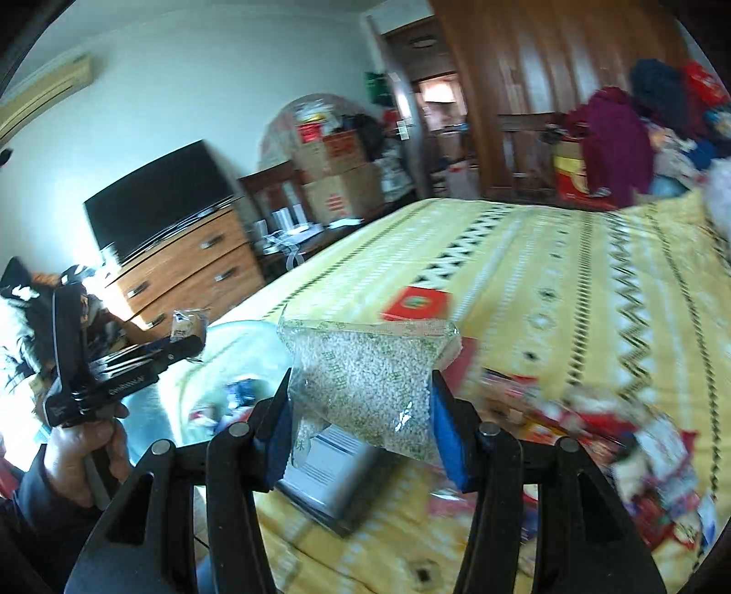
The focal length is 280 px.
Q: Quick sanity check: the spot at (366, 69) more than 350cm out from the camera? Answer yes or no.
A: No.
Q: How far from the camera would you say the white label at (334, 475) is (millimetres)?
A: 219mm.
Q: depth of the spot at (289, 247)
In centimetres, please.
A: 148.8cm.
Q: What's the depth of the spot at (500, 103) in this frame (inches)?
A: 54.1in.
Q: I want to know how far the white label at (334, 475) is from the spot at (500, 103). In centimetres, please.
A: 212.9cm.
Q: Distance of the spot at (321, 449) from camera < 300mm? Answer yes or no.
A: Yes.
